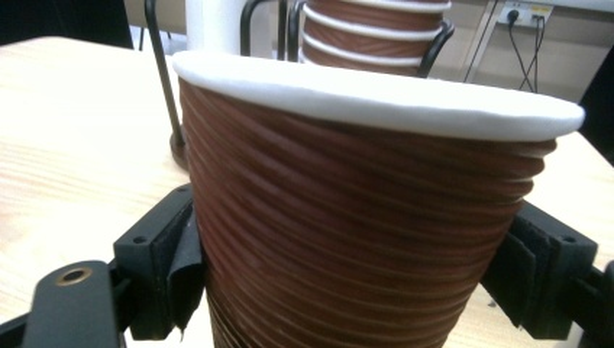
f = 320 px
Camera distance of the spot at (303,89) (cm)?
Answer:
4
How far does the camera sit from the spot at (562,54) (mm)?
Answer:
1298
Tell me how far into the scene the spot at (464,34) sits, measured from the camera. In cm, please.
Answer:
136
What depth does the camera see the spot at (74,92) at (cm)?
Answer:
36
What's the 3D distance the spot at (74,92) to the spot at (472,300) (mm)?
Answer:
444
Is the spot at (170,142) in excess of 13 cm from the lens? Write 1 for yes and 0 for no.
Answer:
1
